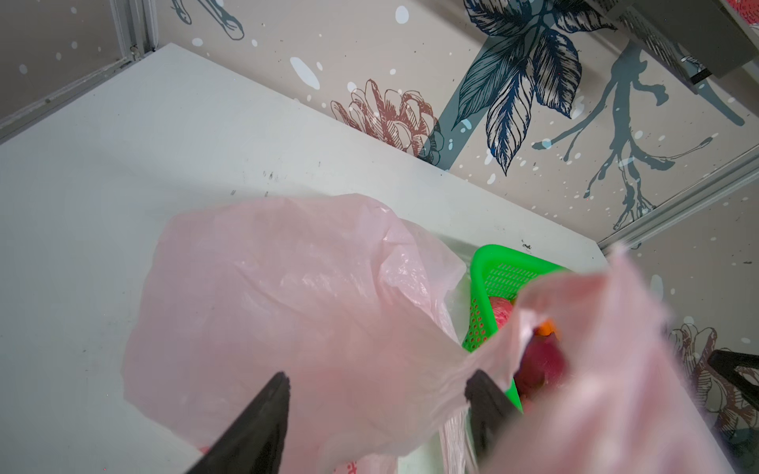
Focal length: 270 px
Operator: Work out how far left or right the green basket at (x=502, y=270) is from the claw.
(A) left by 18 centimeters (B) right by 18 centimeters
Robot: (B) right by 18 centimeters
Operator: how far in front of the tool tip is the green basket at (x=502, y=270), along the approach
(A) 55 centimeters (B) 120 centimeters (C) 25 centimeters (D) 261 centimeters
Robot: (C) 25 centimeters
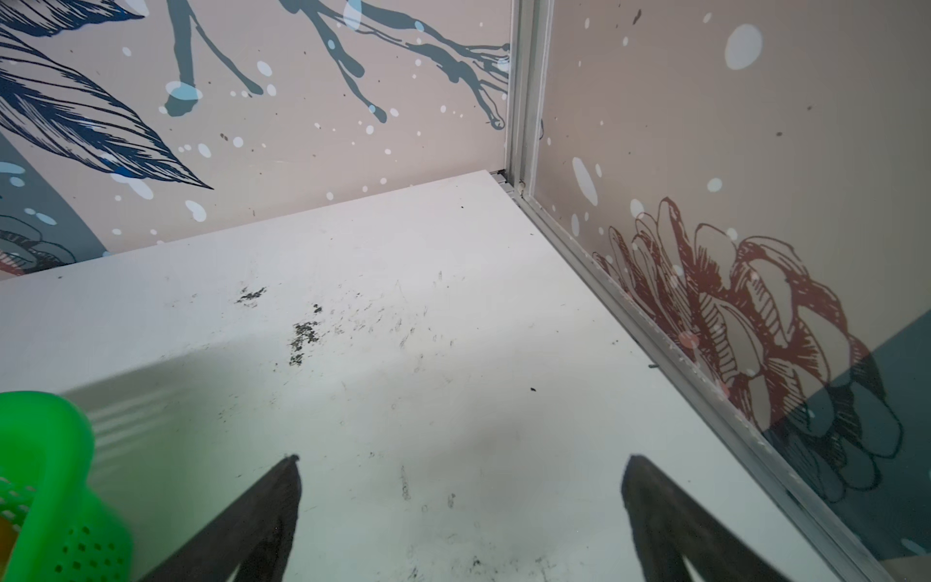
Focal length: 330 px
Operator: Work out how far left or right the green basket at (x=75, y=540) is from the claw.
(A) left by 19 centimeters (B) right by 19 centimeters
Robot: (A) left by 19 centimeters
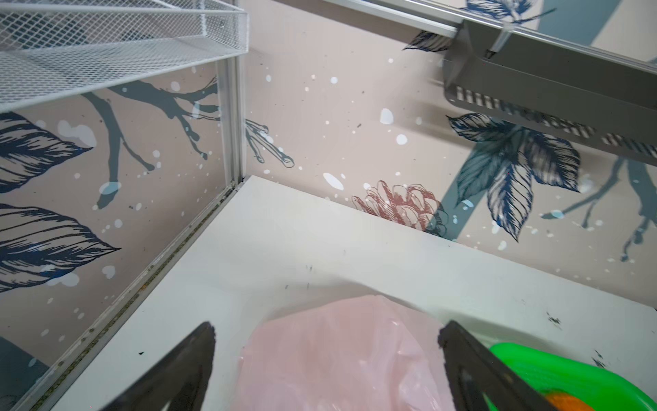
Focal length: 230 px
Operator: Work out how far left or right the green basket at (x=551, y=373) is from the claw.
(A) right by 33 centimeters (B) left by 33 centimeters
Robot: (A) right by 33 centimeters
